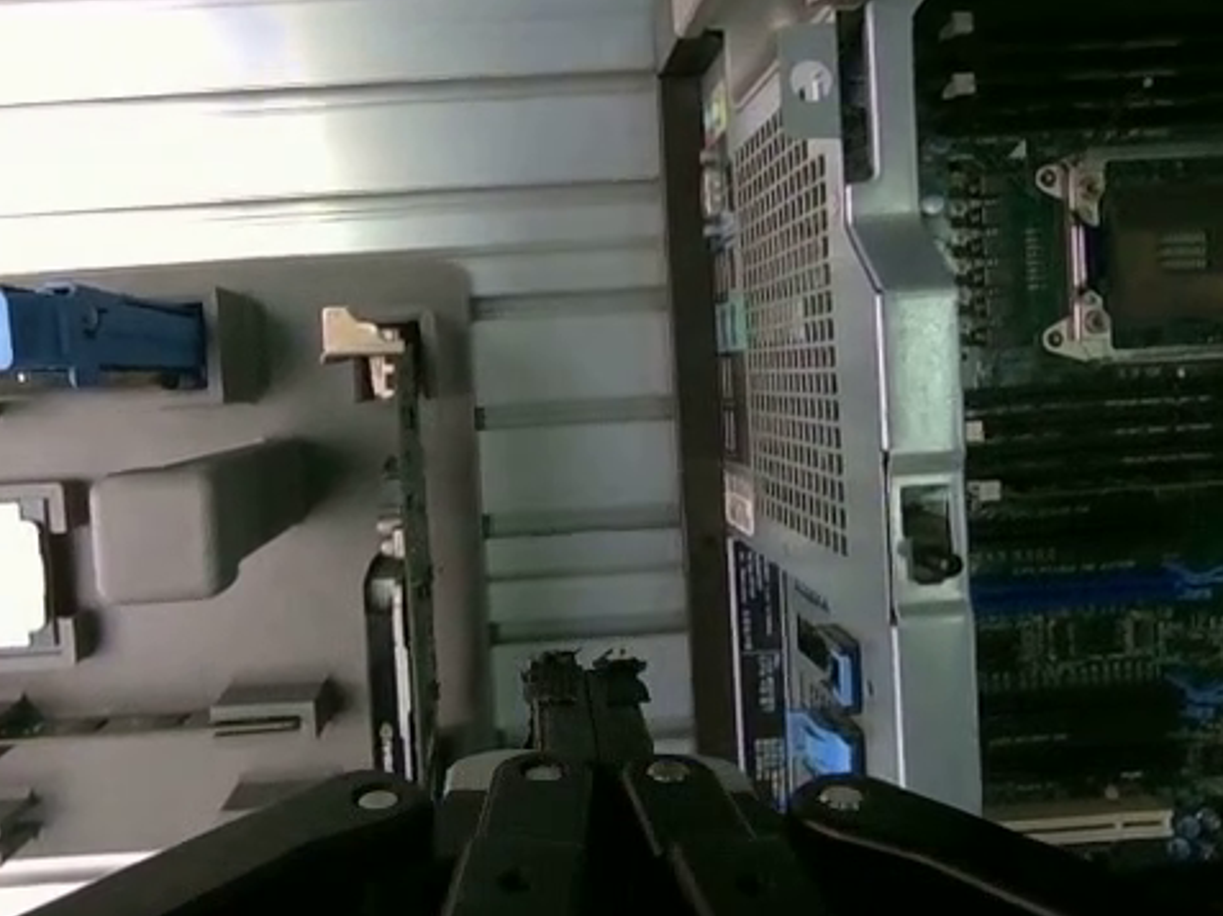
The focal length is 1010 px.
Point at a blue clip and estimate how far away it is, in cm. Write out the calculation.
Location: (73, 332)
Endpoints: (96, 291), (96, 383)
Size in the image = 383 - 291 = 92 px
Real size ≈ 2.2 cm
Depth = focal length · real size / size in the image = 1010 · 2.2 / 92 = 24.2 cm
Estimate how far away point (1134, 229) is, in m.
0.351
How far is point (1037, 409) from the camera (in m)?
0.352
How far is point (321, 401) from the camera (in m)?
0.364
